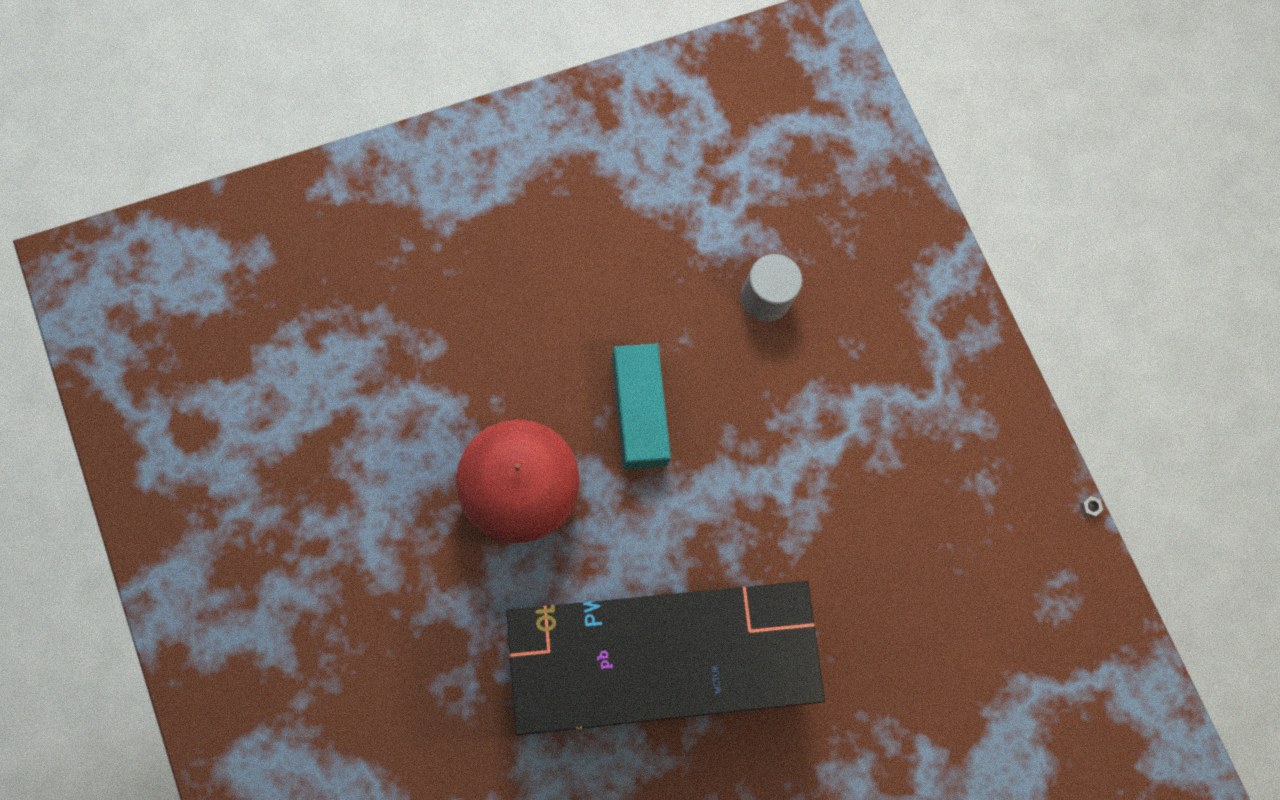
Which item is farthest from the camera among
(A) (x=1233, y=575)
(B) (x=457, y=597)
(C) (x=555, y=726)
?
(A) (x=1233, y=575)

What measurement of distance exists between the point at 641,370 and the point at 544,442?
100 mm

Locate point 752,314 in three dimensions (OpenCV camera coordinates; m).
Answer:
(0.082, -0.062, 0.892)

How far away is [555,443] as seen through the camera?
0.794 metres

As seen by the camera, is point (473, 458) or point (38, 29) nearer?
point (473, 458)

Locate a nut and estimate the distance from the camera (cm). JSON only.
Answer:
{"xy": [1095, 503], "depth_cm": 88.0}

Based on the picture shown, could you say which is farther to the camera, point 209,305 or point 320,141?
point 320,141

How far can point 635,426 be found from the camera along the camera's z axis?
2.752 ft

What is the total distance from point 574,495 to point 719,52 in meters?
0.381

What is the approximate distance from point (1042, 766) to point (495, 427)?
1.429ft

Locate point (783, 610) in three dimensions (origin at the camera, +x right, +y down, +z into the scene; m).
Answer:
(0.091, 0.133, 0.772)

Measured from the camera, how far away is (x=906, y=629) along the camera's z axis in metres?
0.847

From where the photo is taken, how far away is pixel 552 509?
78.4 centimetres

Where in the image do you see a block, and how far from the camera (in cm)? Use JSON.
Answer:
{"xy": [640, 407], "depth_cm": 84.3}

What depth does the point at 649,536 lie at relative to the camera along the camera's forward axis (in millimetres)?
848

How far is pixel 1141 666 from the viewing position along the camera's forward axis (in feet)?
2.806

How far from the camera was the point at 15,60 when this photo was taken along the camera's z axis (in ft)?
5.459

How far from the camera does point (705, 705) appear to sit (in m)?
0.752

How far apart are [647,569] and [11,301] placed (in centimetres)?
112.5
